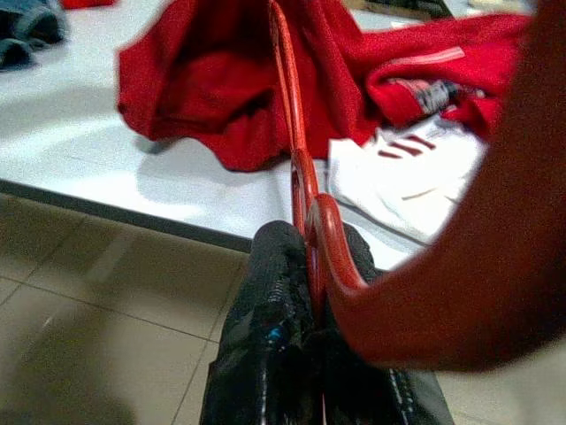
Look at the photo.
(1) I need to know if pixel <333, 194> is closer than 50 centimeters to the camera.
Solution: yes
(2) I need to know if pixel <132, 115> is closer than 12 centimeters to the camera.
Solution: no
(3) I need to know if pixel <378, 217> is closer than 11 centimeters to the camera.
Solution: no
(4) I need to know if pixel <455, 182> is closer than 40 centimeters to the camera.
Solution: yes
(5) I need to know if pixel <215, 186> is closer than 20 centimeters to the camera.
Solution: no
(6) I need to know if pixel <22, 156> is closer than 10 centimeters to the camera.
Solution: no
